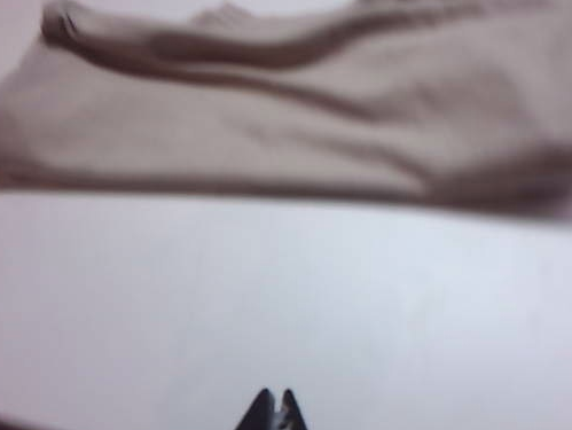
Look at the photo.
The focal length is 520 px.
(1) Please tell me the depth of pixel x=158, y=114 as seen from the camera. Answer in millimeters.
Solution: ~471 mm
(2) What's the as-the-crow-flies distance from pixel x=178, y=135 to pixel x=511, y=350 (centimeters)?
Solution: ~31.1 cm
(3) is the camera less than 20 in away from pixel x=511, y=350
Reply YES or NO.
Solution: YES
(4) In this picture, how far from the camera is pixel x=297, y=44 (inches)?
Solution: ~17.1 in
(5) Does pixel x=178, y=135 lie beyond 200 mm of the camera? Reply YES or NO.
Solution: YES
